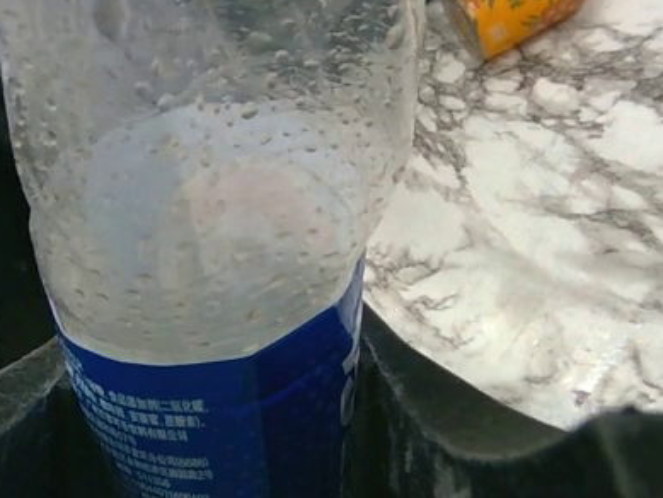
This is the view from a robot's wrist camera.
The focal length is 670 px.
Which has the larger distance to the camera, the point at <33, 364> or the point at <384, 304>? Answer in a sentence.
Comparing the point at <384, 304> and the point at <33, 364>, the more distant object is the point at <384, 304>.

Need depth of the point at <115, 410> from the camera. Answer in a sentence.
The photo places the point at <115, 410> at a depth of 9.5 cm.

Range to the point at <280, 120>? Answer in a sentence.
The distance between the camera and the point at <280, 120> comes out to 9.0 cm.

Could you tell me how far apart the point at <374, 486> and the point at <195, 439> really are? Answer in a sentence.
The distance separating the point at <374, 486> and the point at <195, 439> is roughly 2.9 cm.

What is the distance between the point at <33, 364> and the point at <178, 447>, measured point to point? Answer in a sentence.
The straight-line distance between the point at <33, 364> and the point at <178, 447> is 2.6 cm.

